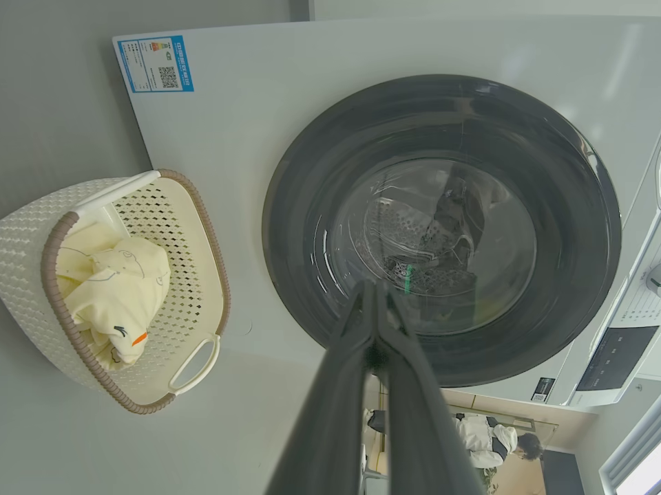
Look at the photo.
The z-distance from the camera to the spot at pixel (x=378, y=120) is 36.8 centimeters.
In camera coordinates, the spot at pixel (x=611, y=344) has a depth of 45.9 centimeters.
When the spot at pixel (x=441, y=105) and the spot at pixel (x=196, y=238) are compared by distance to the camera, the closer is the spot at pixel (x=441, y=105).
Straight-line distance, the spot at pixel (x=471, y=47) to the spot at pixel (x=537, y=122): 10.3 centimeters.
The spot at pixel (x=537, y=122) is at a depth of 32.5 centimeters.
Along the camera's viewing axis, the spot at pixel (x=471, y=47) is 32.4 centimeters out.
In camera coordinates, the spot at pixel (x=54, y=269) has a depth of 31.3 centimeters.
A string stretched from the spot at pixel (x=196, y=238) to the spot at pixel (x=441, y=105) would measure 37.1 centimeters.
